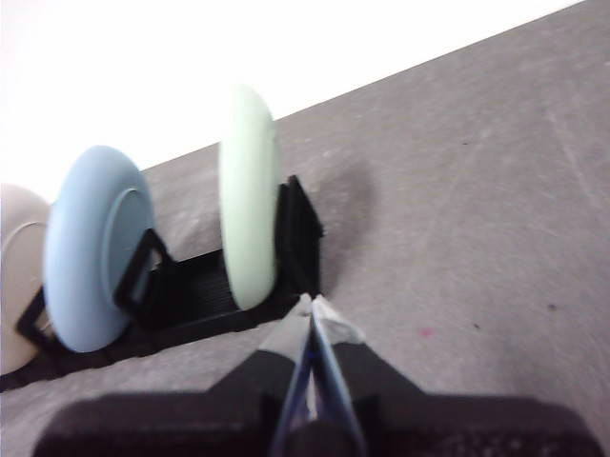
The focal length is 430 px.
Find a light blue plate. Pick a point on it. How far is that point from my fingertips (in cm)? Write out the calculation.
Where the fingertips would meet: at (312, 310), depth ≈ 13.4 cm
Light blue plate: at (102, 208), depth ≈ 35.4 cm
Forward = object depth − fingertip depth = 35.4 − 13.4 = 22.0 cm
Right of the fingertips ≈ -17.2 cm
Down from the fingertips ≈ -4.1 cm
Distance = √(forward² + right² + down²) = √(22.0² + (-17.2)² + (-4.1)²) = 28.2 cm
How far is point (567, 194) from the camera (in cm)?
37.6
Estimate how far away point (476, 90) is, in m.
0.572
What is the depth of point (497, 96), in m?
0.542
